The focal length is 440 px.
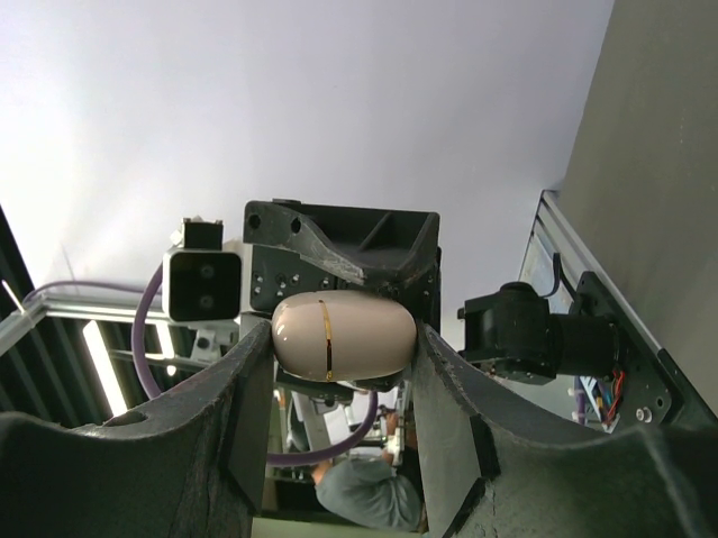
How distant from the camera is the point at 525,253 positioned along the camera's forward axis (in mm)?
734

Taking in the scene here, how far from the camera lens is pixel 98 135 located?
678 millimetres

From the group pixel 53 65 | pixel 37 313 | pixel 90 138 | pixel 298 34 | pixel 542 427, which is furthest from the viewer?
pixel 37 313

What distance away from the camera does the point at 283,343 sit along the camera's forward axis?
0.13m

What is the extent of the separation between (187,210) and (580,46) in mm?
628

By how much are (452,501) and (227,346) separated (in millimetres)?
828

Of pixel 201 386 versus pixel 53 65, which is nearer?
pixel 201 386

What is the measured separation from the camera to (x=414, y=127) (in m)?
0.64

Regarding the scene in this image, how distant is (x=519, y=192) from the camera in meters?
0.68

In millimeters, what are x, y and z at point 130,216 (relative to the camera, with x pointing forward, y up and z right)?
(753, 91, -392)

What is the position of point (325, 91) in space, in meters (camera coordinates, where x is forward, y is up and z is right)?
(0.618, 0.249, -0.047)

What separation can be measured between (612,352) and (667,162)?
179 millimetres

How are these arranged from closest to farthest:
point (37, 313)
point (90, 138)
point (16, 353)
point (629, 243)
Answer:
1. point (629, 243)
2. point (90, 138)
3. point (37, 313)
4. point (16, 353)

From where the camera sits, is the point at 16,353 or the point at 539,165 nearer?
the point at 539,165

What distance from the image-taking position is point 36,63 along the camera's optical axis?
0.63m

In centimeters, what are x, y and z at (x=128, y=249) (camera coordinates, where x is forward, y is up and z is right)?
(79.2, 3.5, -41.7)

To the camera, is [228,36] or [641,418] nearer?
[641,418]

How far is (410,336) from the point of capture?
136mm

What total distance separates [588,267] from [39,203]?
864 millimetres

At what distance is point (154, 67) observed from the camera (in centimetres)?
61.7

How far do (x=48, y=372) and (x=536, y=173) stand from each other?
248.1 cm

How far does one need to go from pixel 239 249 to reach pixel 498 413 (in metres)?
0.21

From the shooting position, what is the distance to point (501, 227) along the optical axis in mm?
712
